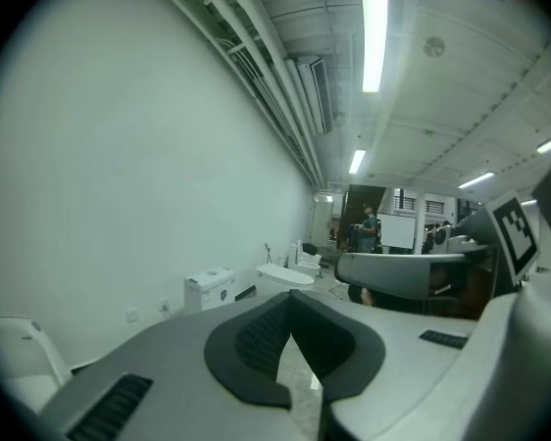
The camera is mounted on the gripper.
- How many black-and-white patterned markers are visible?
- There is one black-and-white patterned marker.
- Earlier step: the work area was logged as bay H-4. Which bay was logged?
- The logged bay was H-4.
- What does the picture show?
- A wide-angle view past dark gripper fingers into a room with a pale wall, ceiling pipes, bright lights and white fixtures.
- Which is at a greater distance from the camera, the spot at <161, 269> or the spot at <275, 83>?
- the spot at <275, 83>
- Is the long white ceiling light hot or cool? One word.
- Unknown
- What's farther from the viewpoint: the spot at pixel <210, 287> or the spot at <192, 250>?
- the spot at <192, 250>
